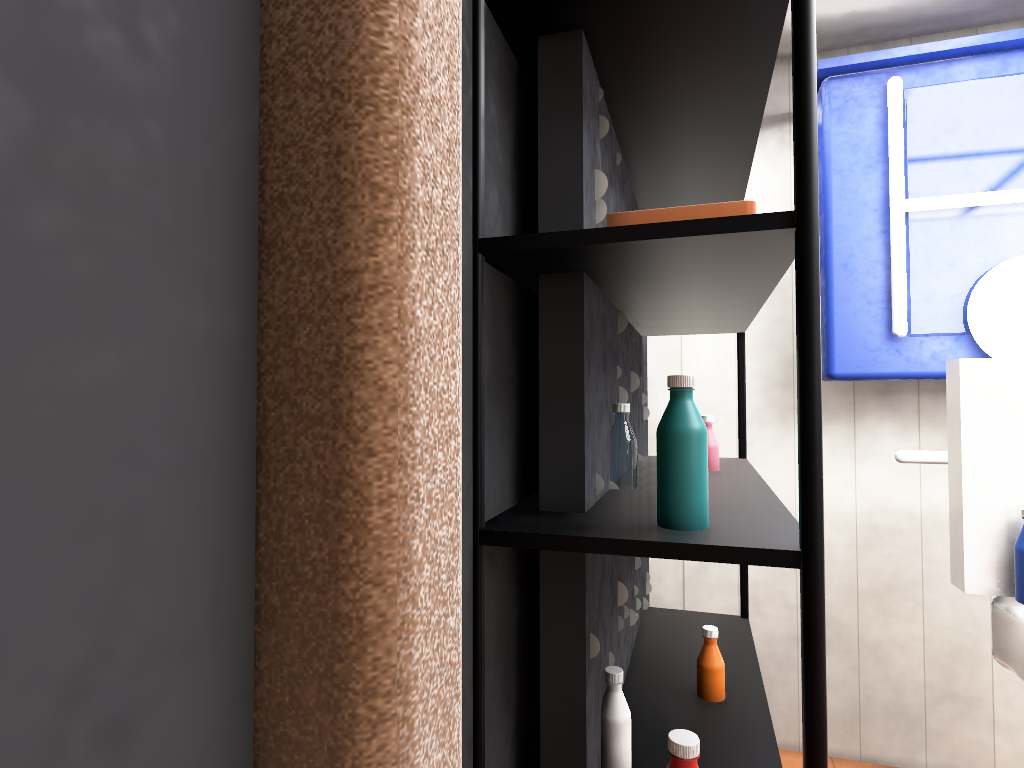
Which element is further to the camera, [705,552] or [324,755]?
[705,552]

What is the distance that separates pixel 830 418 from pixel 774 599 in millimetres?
702

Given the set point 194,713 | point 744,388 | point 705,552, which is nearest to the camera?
point 194,713

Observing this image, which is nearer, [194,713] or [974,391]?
[194,713]

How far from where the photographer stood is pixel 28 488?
26.3 centimetres

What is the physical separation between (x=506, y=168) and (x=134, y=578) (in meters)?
0.780

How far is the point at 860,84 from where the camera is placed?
1.918 meters

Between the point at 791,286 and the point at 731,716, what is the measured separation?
1.595 m

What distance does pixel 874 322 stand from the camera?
1.889 metres

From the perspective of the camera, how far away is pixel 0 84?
0.254m

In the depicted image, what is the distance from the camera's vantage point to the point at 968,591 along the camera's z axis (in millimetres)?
1343

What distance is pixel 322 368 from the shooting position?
0.384 m

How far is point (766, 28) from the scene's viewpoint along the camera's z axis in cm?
90.5

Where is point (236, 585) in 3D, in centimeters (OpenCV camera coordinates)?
(-17.5, 12.8, 38.0)

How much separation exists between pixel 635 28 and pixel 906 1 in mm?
1663

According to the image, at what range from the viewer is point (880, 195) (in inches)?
74.52

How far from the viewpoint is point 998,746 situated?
2003mm

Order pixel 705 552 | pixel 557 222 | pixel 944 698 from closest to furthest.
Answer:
pixel 705 552
pixel 557 222
pixel 944 698

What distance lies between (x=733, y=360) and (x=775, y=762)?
1.519 m

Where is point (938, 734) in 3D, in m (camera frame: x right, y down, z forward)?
(1.469, 1.207, 2.055)

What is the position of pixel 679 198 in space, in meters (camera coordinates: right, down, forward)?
(0.468, -0.518, 1.667)

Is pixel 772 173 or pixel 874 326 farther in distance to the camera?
pixel 772 173

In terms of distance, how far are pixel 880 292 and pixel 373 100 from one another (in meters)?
1.957
